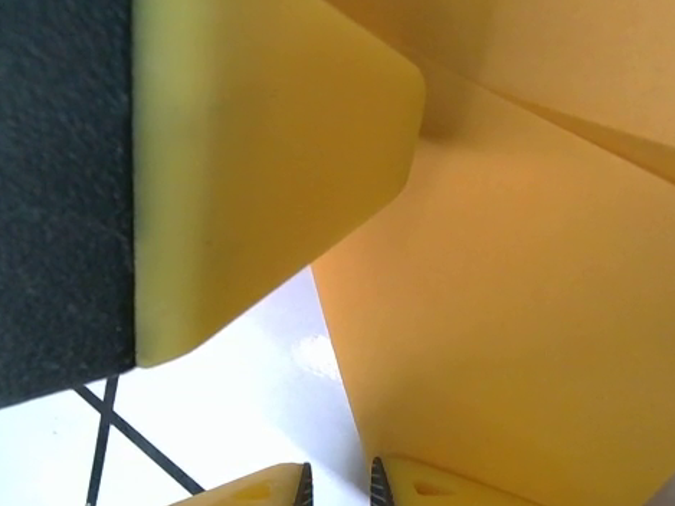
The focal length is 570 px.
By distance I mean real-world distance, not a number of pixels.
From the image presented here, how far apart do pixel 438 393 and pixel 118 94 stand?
0.217ft

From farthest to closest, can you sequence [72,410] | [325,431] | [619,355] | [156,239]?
[72,410] → [325,431] → [619,355] → [156,239]

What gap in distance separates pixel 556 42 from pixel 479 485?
0.06 meters

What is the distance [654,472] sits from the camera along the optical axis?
0.07m

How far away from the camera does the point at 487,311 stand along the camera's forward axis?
0.08 m

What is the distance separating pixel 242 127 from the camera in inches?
1.70

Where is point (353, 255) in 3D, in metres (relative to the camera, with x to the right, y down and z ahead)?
(0.003, 0.000, 0.093)

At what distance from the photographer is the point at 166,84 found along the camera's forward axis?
0.126ft

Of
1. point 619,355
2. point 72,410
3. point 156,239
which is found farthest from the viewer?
point 72,410

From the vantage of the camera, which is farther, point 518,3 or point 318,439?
point 318,439

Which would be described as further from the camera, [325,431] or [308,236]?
[325,431]

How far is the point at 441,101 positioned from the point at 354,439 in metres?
0.06

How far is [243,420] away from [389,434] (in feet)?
0.11

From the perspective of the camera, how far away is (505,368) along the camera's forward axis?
81 mm

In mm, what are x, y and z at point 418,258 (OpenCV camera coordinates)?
(12, 1, 86)

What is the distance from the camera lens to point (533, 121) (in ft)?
0.25

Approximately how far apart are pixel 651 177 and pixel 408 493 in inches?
1.99

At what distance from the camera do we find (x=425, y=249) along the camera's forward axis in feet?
0.28

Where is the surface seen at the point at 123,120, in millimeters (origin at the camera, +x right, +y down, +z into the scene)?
(-15, -9, 39)

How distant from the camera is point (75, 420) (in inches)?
5.71

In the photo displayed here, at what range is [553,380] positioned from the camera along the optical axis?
0.08 meters

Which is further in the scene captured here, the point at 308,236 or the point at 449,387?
the point at 449,387
